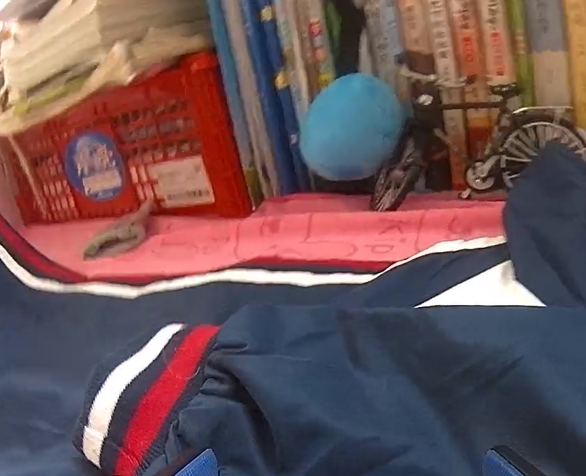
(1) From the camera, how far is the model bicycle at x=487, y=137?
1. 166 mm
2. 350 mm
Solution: 2
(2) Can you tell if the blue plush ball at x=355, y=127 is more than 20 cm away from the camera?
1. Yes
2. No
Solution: 1
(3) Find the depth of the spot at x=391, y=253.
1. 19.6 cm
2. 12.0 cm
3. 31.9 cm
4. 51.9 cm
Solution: 3
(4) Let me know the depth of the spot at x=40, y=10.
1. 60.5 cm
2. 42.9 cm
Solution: 2
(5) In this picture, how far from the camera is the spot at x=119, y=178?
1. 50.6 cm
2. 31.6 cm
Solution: 1
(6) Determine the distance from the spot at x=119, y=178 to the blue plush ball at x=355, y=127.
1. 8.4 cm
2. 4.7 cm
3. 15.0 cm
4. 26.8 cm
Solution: 4
